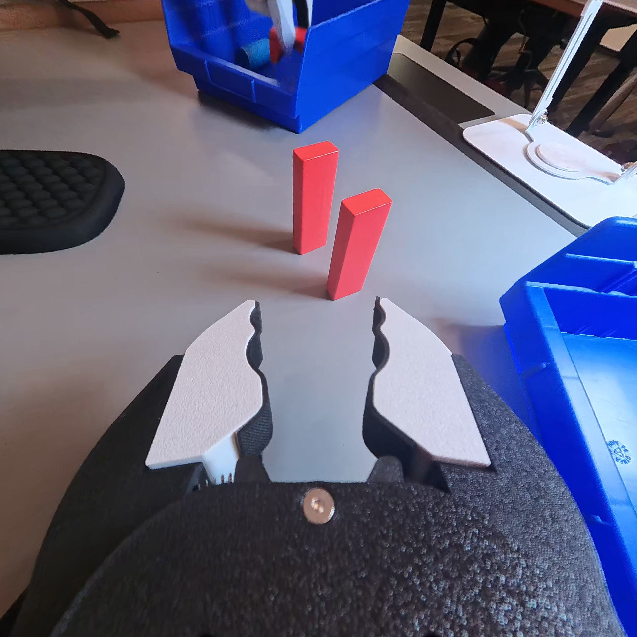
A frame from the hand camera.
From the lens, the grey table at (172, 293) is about 8.8in away.
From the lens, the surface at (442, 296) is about 9.5in away.
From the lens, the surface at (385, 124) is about 15.3in away.
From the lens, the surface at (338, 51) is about 12.7in away.
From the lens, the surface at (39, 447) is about 6.4in away.
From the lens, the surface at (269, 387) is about 7.5in away.
